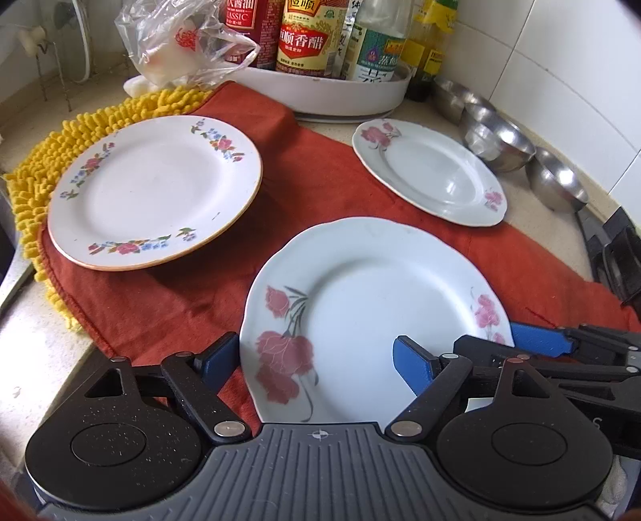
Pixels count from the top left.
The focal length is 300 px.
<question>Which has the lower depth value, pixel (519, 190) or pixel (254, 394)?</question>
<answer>Pixel (254, 394).</answer>
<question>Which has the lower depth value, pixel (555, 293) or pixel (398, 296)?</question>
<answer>Pixel (398, 296).</answer>
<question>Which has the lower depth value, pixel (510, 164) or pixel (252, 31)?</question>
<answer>Pixel (252, 31).</answer>
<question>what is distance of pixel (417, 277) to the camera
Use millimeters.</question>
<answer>200 mm.</answer>
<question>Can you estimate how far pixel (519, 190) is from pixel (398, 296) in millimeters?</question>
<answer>298 mm.</answer>
